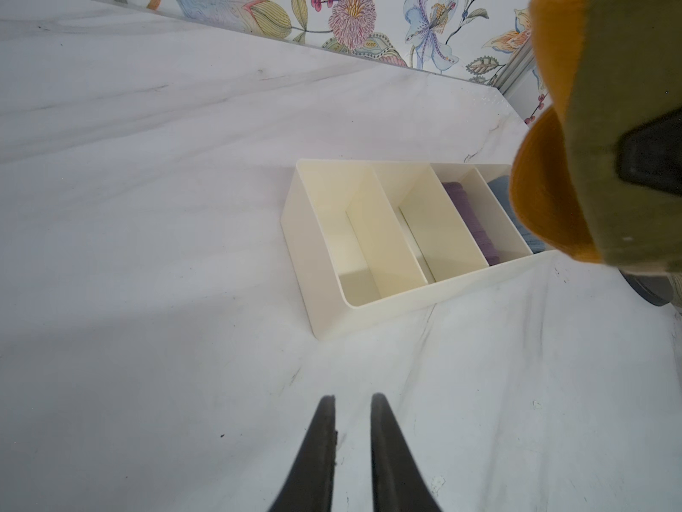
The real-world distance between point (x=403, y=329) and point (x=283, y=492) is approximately 21.2 centimeters.
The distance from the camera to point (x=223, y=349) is 20.5 centimeters.
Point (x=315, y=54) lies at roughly 44.0 centimeters from the camera.
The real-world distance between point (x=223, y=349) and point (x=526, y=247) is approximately 28.7 centimeters.
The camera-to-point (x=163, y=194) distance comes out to 24.4 centimeters.
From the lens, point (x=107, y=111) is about 26.3 centimeters away.
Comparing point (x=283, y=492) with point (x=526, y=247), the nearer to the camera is point (x=283, y=492).
